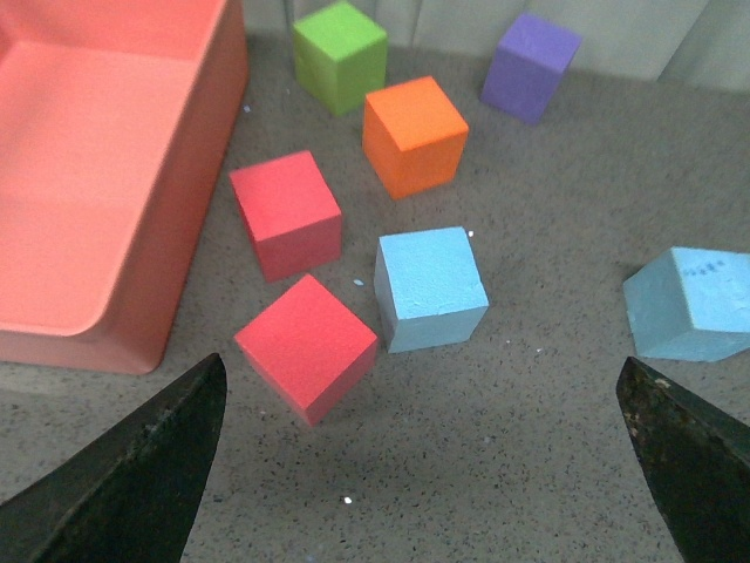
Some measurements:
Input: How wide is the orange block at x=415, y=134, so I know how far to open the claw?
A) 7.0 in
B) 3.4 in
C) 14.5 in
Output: B
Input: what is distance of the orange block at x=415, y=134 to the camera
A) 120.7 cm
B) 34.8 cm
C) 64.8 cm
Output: B
